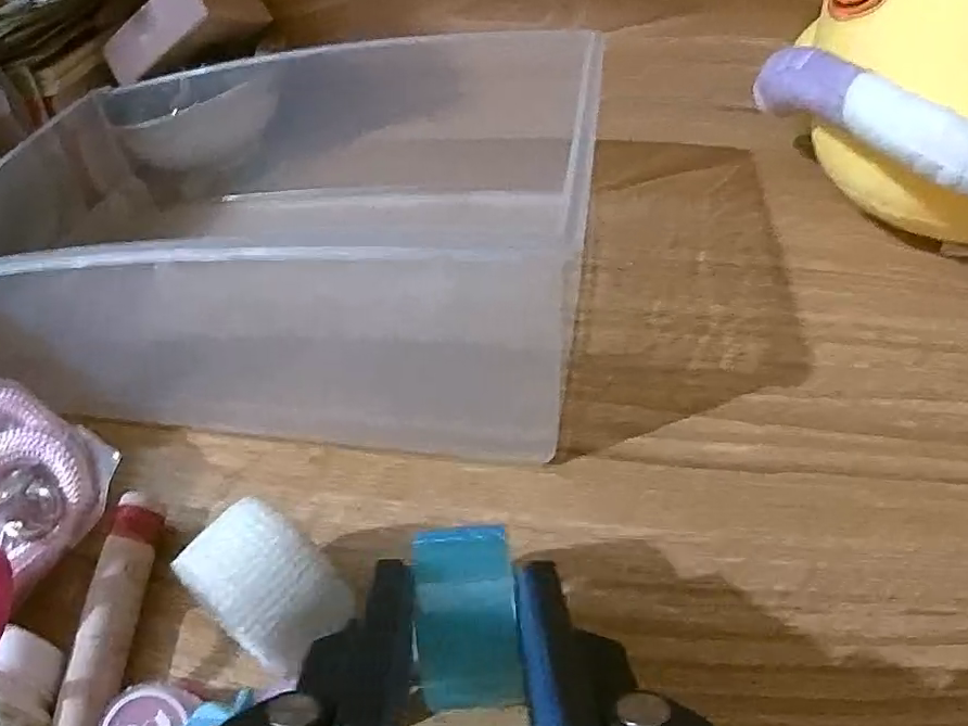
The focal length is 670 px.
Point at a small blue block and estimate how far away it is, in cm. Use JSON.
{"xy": [462, 616], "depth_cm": 11.4}
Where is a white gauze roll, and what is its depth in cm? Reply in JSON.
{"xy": [265, 584], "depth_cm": 12.6}
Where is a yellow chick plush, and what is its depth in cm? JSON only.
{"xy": [959, 58], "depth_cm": 15.1}
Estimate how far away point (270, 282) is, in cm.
14.9
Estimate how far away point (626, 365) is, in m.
0.20
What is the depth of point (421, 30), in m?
0.34
